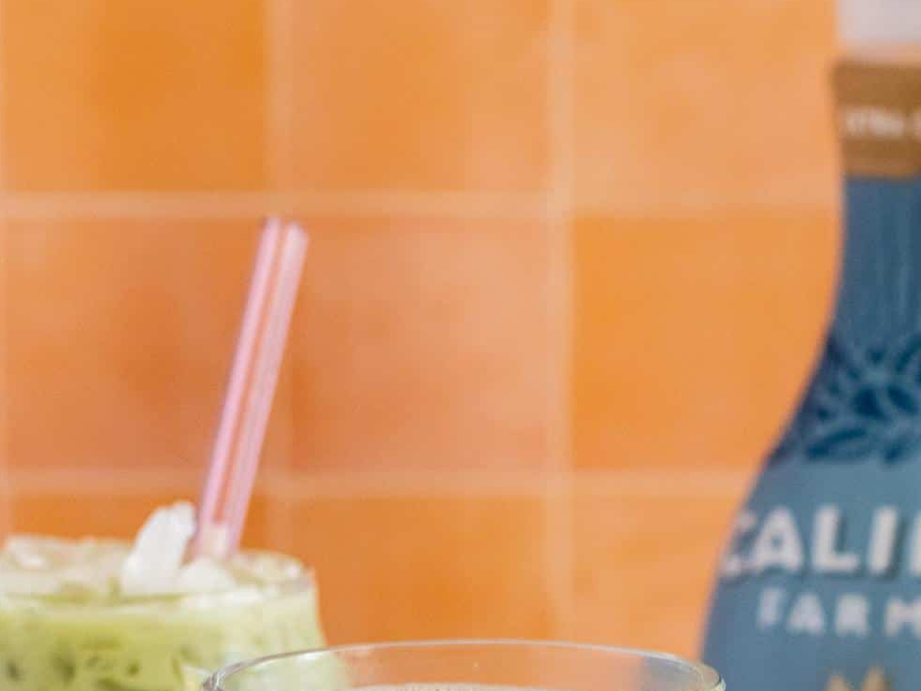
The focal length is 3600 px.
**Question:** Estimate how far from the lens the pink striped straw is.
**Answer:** about 68.1 centimetres

